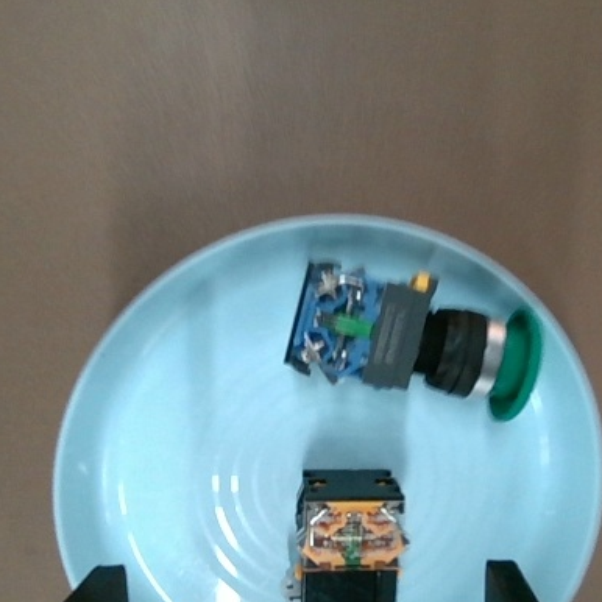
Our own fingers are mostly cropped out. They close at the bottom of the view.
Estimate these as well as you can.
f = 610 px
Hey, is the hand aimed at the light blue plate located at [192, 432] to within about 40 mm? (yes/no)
No
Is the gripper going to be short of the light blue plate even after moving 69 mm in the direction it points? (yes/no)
No
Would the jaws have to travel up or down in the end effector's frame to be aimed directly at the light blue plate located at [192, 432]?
Up
